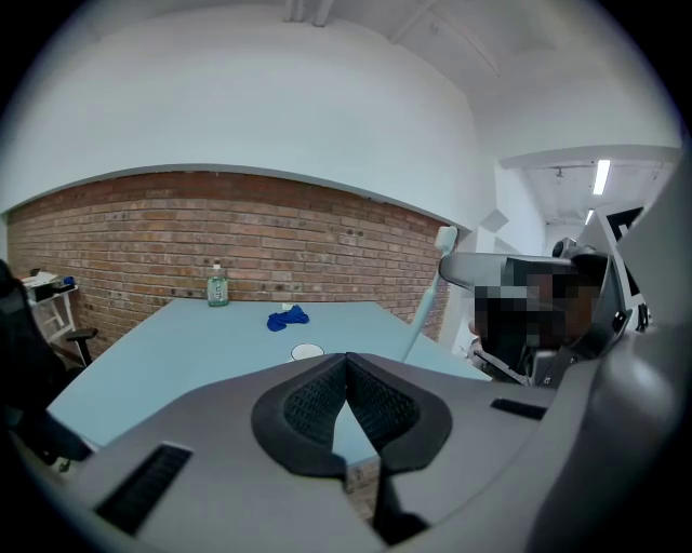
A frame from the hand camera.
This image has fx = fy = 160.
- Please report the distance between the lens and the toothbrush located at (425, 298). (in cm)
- 14.5 centimeters
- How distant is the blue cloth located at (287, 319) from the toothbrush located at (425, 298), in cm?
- 64.0 centimeters
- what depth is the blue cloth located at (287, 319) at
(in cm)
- 66.9 centimeters
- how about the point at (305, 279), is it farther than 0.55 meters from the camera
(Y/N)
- Y
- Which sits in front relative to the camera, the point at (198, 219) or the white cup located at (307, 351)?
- the white cup located at (307, 351)
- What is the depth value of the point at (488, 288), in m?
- 0.103 meters
